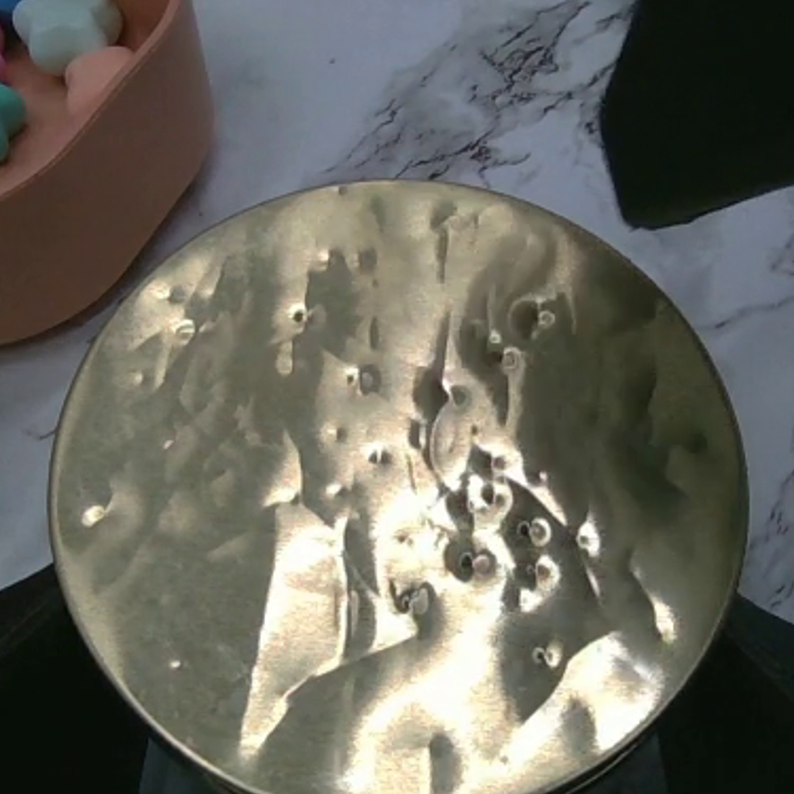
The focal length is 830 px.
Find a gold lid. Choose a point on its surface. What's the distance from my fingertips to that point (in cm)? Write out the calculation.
Where the fingertips would meet: at (423, 568), depth: about 14.9 cm
Gold lid: at (399, 490), depth: about 9.5 cm
Ahead = object depth - fingertip depth = 9.5 - 14.9 = -5.4 cm
Right of the fingertips: about 0.0 cm
Down from the fingertips: about -1.6 cm
Total distance = sqrt(ahead^2 + right^2 + down^2) = sqrt((-5.4)^2 + 0.0^2 + (-1.6)^2) = 5.6 cm
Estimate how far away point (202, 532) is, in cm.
9.2
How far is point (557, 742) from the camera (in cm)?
8.6
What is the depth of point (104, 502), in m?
0.09
